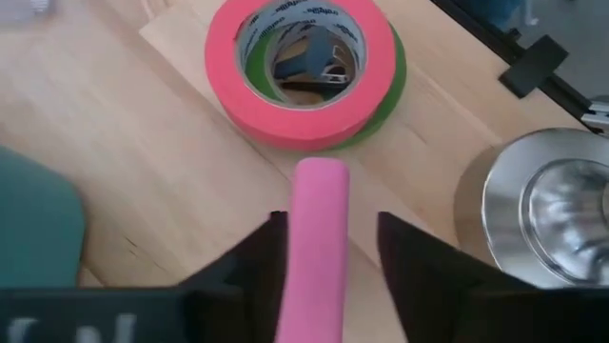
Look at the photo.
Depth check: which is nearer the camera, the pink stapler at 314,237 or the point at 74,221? The pink stapler at 314,237.
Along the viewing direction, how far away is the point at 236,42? 7.6 in.
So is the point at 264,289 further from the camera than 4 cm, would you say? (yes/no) Yes.
